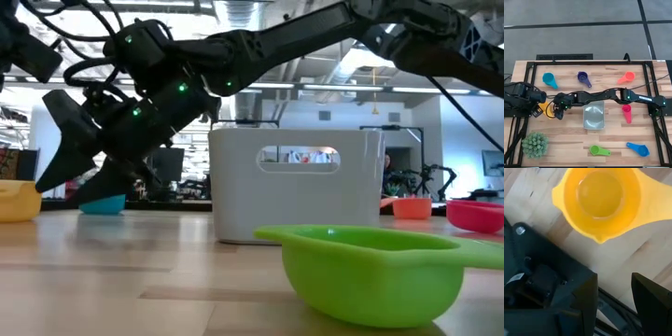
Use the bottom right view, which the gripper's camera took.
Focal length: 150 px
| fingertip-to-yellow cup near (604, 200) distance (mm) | 112 |
